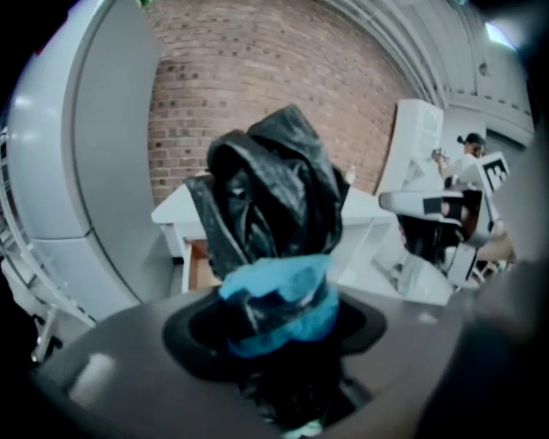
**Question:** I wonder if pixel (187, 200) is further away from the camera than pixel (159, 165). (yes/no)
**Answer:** No.

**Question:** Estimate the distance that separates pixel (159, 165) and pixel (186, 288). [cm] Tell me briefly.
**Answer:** roughly 75.2 centimeters

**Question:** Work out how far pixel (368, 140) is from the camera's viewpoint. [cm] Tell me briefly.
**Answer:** 97.1 centimeters or so.

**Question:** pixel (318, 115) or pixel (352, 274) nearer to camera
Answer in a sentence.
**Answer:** The nearer one is pixel (318, 115).

